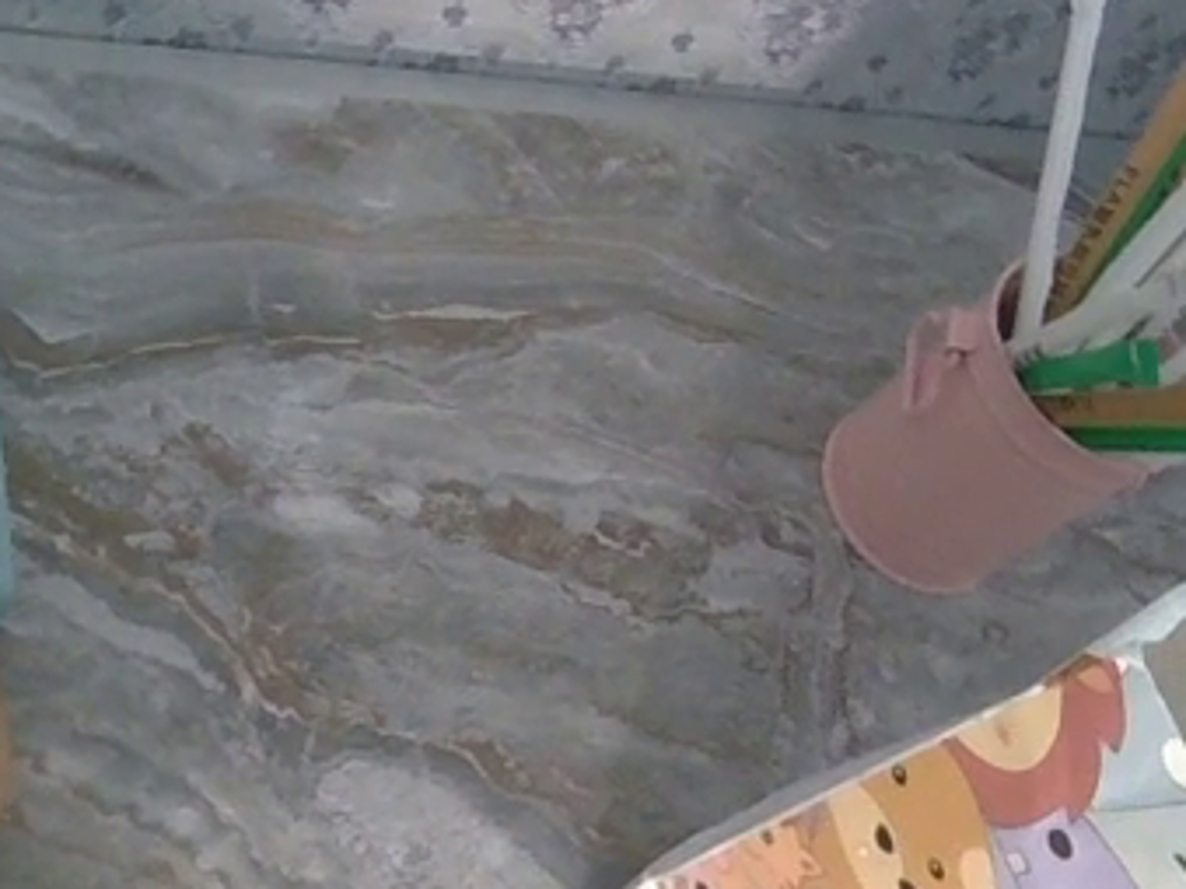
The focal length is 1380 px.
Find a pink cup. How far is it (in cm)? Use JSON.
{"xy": [949, 474], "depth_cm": 52.8}
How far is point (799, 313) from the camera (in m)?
0.625
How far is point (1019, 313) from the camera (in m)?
0.516
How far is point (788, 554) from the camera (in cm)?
56.8
